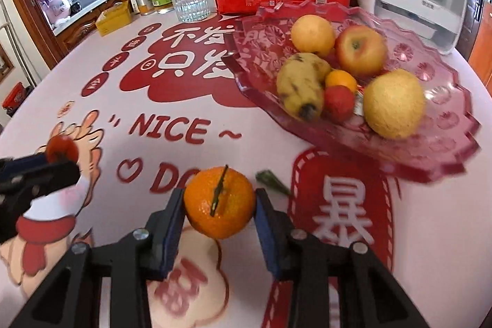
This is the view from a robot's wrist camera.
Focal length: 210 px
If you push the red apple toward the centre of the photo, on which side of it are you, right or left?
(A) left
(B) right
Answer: (B) right
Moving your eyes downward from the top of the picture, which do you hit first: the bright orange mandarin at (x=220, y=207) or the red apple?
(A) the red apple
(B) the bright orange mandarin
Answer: (A) the red apple
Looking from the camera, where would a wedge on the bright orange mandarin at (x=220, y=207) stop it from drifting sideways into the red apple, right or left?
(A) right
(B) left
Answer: (A) right
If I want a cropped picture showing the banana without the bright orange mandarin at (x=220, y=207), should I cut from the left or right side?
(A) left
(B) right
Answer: (A) left
